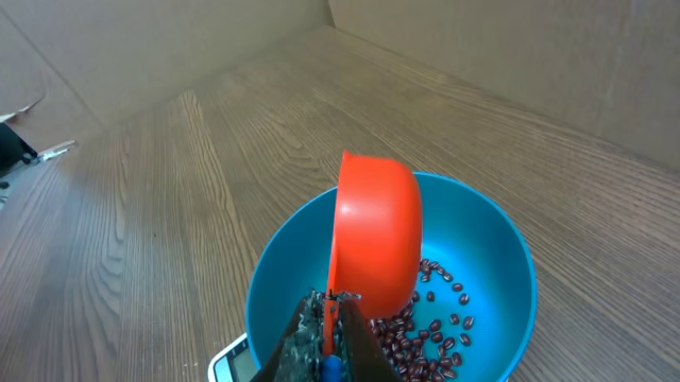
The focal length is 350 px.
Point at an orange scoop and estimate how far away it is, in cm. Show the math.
Location: (378, 213)
Edges: (333, 232), (420, 241)
Size in pixels = sqrt((420 - 333)^2 + (241 - 232)^2) = 87 px
Real size ≈ 3.2 cm
Distance from the camera = focal length * real size / size in pixels = 350 * 3.2 / 87 = 12.9 cm
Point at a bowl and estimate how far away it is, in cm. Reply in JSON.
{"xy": [473, 240], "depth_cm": 23.5}
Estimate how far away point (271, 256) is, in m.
0.24
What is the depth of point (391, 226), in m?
0.12
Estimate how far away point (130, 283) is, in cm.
40.9
